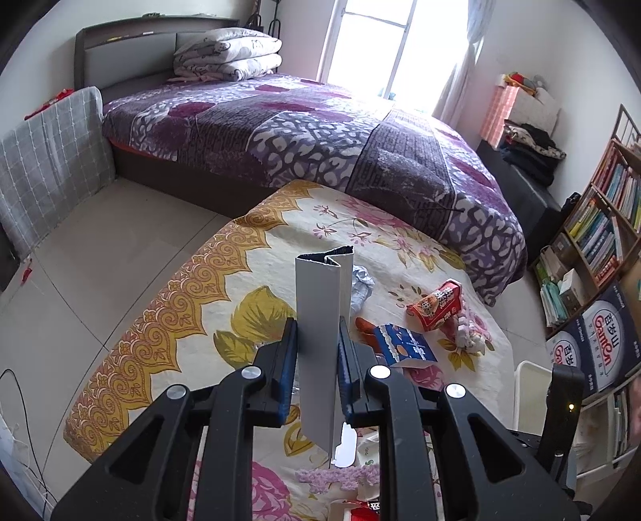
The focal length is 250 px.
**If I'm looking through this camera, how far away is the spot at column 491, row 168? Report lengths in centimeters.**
154

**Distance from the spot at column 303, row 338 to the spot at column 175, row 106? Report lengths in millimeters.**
998

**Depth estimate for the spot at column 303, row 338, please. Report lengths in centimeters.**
11

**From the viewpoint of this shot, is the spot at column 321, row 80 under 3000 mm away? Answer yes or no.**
Yes.

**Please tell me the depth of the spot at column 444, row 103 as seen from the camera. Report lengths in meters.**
1.70

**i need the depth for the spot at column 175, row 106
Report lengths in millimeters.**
677

